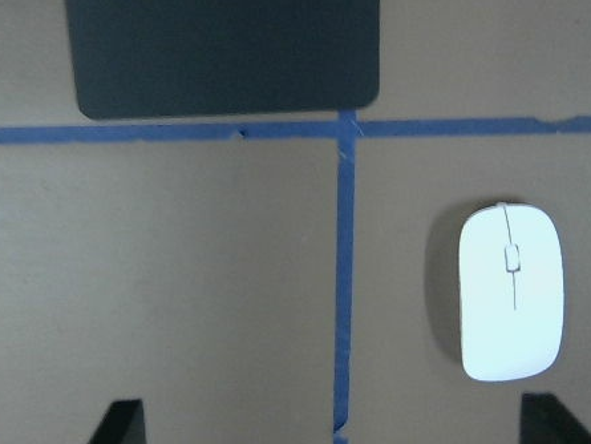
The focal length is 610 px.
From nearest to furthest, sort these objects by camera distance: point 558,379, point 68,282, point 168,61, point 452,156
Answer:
1. point 168,61
2. point 452,156
3. point 68,282
4. point 558,379

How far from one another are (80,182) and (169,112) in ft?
0.221

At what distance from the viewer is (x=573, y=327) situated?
38.4 centimetres

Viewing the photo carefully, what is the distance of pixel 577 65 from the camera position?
328 mm

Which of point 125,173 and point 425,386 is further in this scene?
point 425,386

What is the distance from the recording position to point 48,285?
1.219 ft

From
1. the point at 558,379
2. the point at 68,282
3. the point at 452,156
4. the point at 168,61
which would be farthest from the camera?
the point at 558,379

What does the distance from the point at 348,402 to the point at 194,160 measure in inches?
7.28

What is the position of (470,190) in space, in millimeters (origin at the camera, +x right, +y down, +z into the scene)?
(100, -18, 352)

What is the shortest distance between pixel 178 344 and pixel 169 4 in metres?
0.203

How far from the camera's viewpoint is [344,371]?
0.394 meters

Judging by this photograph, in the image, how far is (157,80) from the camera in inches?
12.91

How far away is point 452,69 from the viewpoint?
1.078 feet

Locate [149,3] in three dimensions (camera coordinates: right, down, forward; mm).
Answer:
(-76, -114, 314)

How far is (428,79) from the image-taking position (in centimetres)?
33.0

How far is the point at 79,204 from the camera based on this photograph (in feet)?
1.160

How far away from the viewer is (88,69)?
1.070 ft

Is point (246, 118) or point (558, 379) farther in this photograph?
point (558, 379)

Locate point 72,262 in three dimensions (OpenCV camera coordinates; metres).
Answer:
(-0.133, 0.024, 0.367)

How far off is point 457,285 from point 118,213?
0.205 metres

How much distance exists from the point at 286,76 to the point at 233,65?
0.029 meters

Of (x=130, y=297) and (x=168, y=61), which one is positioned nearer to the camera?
(x=168, y=61)

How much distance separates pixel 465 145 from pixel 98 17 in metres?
0.211
